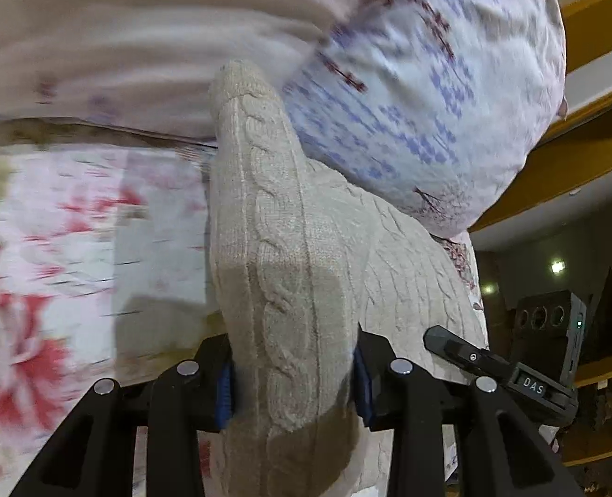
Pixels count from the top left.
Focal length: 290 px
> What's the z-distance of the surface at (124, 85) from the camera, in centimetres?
11.3
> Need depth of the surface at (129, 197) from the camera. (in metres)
0.154
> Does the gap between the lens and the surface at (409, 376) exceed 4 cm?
Yes.
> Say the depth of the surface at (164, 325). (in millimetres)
148
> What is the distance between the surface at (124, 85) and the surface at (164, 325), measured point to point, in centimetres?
13.6
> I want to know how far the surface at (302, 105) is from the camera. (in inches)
7.8
